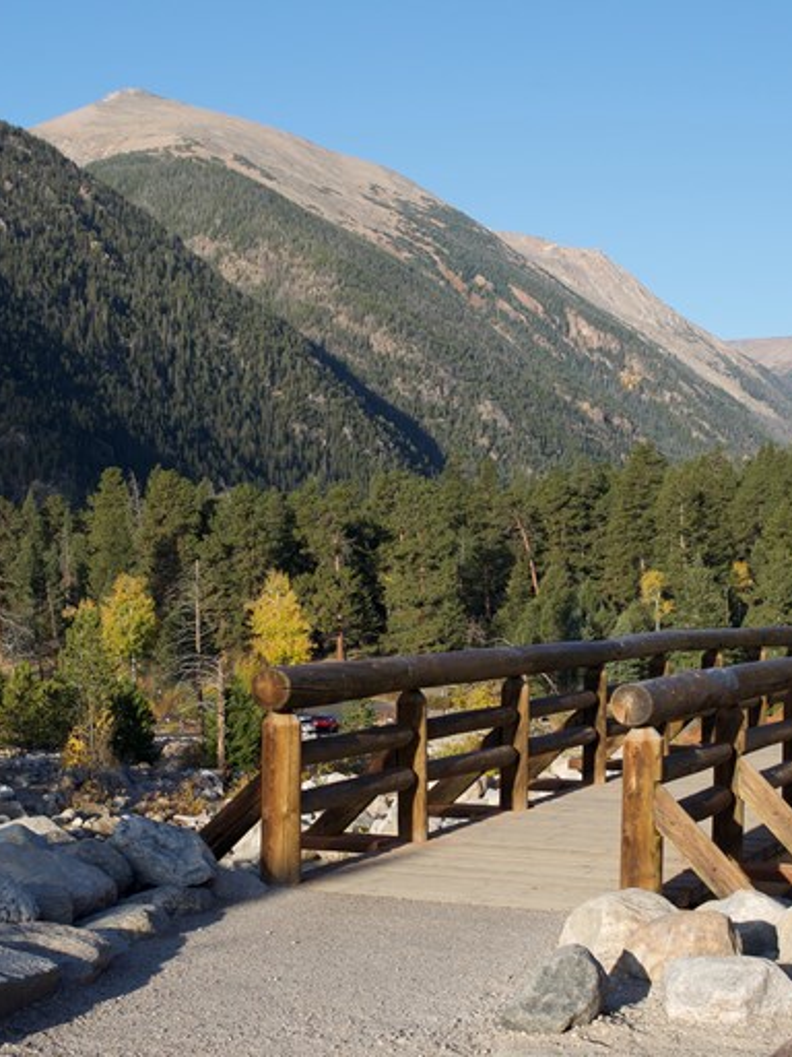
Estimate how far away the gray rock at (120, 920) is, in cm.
596.9
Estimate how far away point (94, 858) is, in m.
6.605
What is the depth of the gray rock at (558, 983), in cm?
483.2
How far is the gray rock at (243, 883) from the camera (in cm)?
687.9
